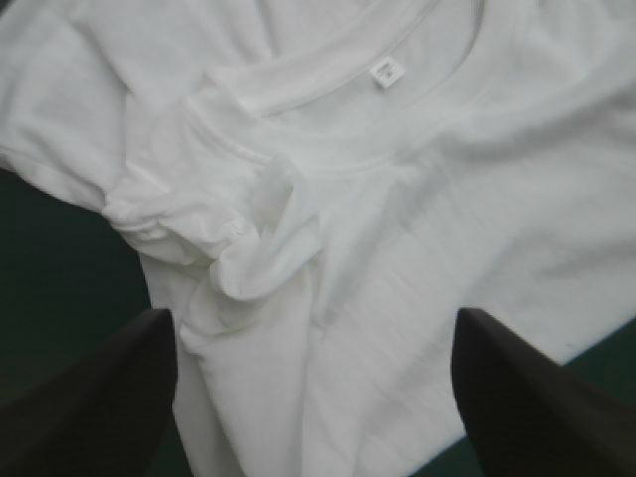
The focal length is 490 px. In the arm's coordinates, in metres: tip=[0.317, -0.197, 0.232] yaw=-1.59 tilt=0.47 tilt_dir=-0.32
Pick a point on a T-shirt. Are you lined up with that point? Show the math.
T-shirt: pixel (381, 176)
Where the gripper would land: (280, 300)
Gap right in the image ≈ 0.058 m
Gap up in the image ≈ 0.063 m
Image right, in the arm's axes = (cos(yaw), sin(yaw)) = (cos(-1.59), sin(-1.59)) = (-0.019, -1.000)
Image up, in the arm's axes = (-sin(yaw), cos(yaw)) = (1.000, -0.019)
Move = gap right × image right + gap up × image up = 0.058 × (-0.019, -1.000) + 0.063 × (1.000, -0.019) = (0.062, -0.059) m
Target = tip + move = (0.317, -0.197) + (0.062, -0.059) = (0.379, -0.256) m
Length of the move = √(0.062² + (-0.059)²) = 0.086 m
Lined up (within 0.02 m)? 0.086 ≥ 0.02, so no
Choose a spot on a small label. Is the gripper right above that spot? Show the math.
Small label: pixel (388, 70)
Where the gripper would land: (280, 300)
Gap right in the image ≈ 0.063 m
Gap up in the image ≈ 0.121 m
Image right, in the arm's axes = (cos(yaw), sin(yaw)) = (cos(-1.59), sin(-1.59)) = (-0.019, -1.000)
Image up, in the arm's axes = (-sin(yaw), cos(yaw)) = (1.000, -0.019)
Move = gap right × image right + gap up × image up = 0.063 × (-0.019, -1.000) + 0.121 × (1.000, -0.019) = (0.120, -0.065) m
Target = tip + move = (0.317, -0.197) + (0.120, -0.065) = (0.437, -0.262) m
Length of the move = √(0.120² + (-0.065)²) = 0.136 m
Lined up (within 0.02 m)? 0.136 ≥ 0.02, so no
